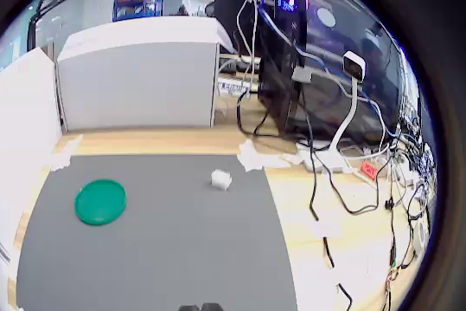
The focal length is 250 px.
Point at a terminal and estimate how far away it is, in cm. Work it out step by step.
Position in the image: (221, 179)
Edge pixels: (211, 176), (231, 183)
Size in the image = √((231 − 211)² + (183 − 176)²) = 21 px
True size ≈ 3.2 cm
Distance = focal length × true size / size in the image = 250 × 3.2 / 21 = 38.1 cm
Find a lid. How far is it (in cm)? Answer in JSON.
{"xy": [99, 201], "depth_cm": 33.5}
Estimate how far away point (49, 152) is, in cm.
42.1
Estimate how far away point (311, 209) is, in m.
0.34
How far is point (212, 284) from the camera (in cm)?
25.2
